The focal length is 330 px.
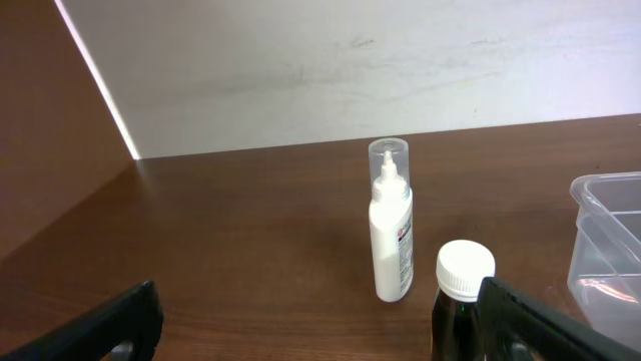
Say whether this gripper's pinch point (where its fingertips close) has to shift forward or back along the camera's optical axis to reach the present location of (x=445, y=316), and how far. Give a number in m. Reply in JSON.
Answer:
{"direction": "forward", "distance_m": 0.091}

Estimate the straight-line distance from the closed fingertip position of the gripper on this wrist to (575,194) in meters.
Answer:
0.235

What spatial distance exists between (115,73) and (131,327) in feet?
2.384

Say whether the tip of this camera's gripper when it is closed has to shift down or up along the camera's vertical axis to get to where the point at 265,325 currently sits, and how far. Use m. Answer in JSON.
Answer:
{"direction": "down", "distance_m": 0.098}

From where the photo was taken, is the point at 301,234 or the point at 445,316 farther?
the point at 301,234

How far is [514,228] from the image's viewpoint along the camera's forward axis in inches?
13.86

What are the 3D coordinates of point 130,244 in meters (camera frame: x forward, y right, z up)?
(0.452, -0.266, -0.088)

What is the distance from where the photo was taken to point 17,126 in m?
0.510

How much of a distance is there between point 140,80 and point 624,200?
75.2 centimetres

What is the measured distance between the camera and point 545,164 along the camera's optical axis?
0.452m

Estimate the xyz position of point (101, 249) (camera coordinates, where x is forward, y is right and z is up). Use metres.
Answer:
(0.451, -0.307, -0.095)

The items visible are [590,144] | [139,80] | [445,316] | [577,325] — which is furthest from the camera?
[139,80]

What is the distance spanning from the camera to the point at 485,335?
0.298 feet

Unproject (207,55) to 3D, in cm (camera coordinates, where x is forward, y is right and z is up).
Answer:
(60.5, -21.1, 23.4)

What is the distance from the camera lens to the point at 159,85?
652mm

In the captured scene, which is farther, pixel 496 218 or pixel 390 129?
pixel 390 129

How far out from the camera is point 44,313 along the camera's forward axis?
0.358 m

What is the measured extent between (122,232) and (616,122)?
2.620 ft

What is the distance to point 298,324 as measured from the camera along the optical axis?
0.291 metres

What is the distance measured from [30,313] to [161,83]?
447 mm

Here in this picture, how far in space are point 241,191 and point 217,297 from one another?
8.88 inches

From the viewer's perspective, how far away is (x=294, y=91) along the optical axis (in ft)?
2.022

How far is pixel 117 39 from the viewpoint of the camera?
2.017ft

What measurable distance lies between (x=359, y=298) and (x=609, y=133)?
0.491m

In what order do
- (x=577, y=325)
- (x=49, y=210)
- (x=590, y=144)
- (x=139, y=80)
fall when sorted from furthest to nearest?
(x=139, y=80) → (x=49, y=210) → (x=590, y=144) → (x=577, y=325)

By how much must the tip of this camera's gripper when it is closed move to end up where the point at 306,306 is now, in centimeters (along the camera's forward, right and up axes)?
(21.2, -1.2, -8.5)

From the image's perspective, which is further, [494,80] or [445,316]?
[494,80]
